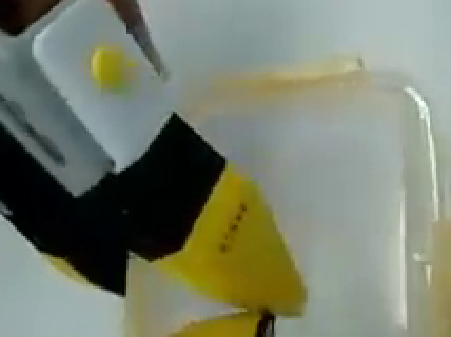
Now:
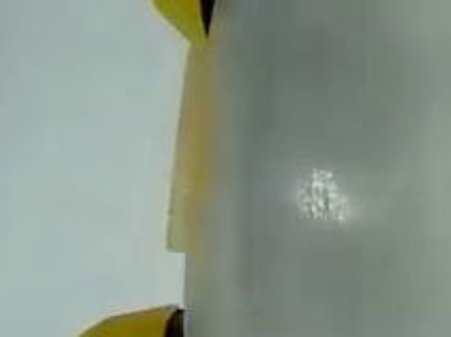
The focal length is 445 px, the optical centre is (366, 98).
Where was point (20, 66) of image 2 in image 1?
hidden
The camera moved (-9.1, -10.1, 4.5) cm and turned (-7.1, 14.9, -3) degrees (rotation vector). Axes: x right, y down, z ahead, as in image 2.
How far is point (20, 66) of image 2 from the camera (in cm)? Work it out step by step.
Same point in image 1: hidden, so can't triangulate
Depth ≈ 20.0 cm
